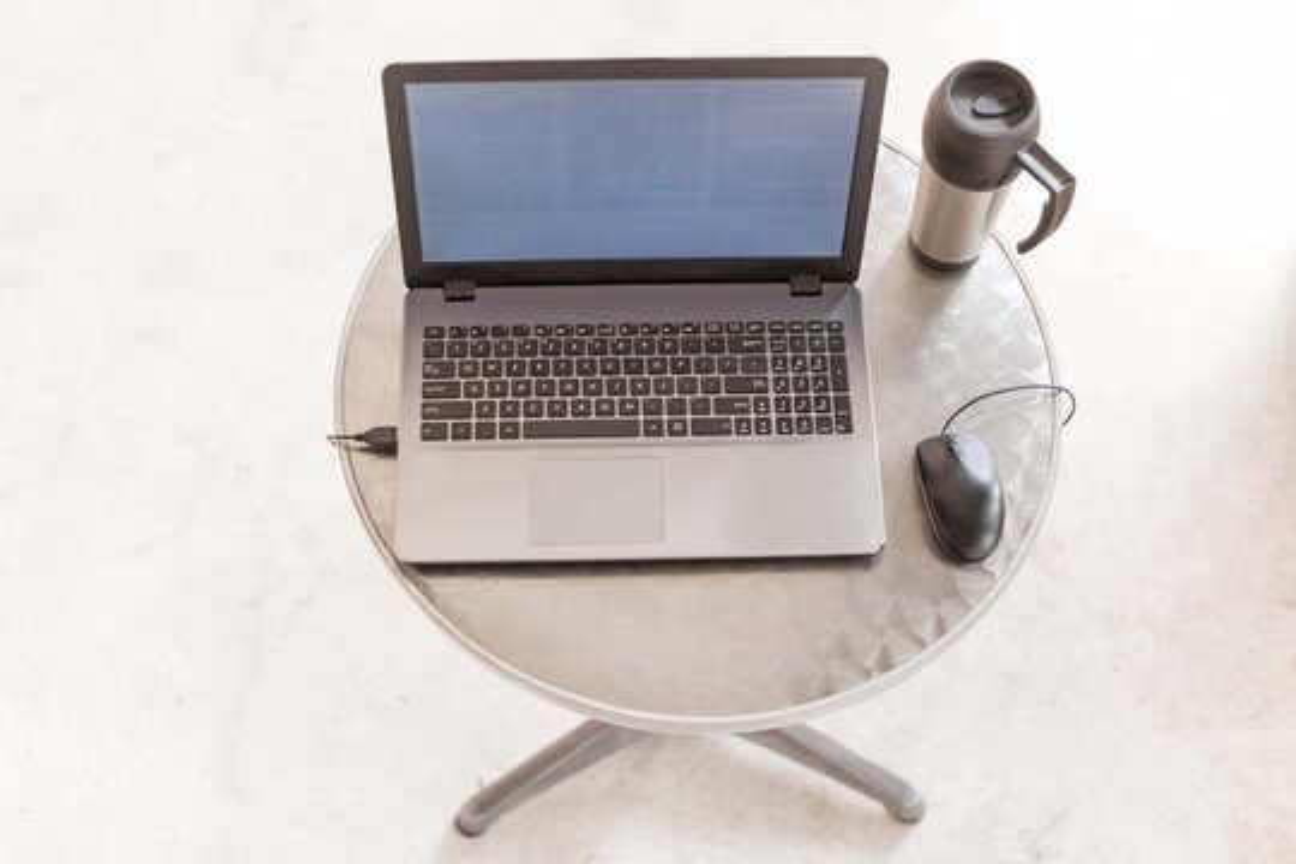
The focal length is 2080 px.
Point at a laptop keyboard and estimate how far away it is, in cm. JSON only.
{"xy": [637, 380], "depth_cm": 159.3}
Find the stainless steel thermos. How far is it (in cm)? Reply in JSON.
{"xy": [980, 164], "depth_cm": 157.2}
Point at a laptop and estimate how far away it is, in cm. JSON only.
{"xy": [634, 308], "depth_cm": 162.1}
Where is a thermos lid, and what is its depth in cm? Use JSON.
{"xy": [980, 123], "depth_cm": 156.8}
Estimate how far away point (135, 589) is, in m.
2.058
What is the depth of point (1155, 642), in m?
2.045
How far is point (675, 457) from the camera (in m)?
1.565
